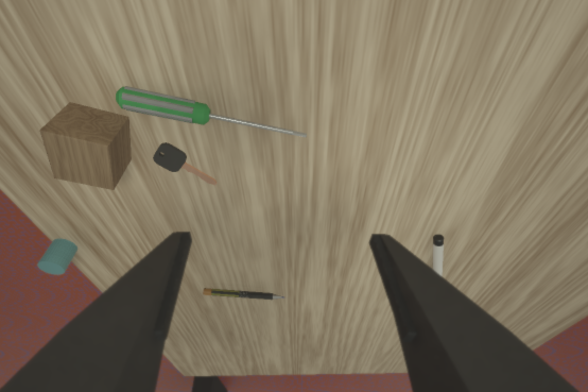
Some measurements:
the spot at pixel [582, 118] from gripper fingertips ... 246 millimeters
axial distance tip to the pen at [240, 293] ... 134 millimeters
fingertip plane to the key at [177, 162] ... 126 millimeters
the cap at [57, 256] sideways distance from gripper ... left 212 millimeters
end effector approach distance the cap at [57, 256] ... 115 millimeters
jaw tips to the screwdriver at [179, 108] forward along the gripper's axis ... 112 millimeters
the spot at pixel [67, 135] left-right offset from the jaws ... left 123 millimeters
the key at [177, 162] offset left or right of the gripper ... left 75 millimeters
